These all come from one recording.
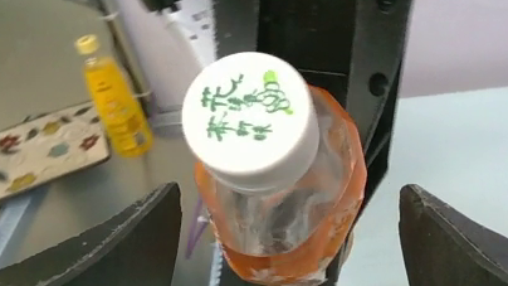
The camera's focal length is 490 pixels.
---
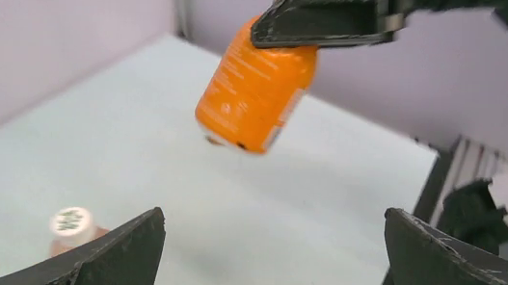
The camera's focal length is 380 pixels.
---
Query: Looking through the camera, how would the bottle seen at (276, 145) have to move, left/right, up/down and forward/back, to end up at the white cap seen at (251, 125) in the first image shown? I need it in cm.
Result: Left by 0.6 cm; up by 0.4 cm; forward by 0.2 cm.
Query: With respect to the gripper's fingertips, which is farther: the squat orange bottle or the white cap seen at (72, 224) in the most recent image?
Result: The white cap.
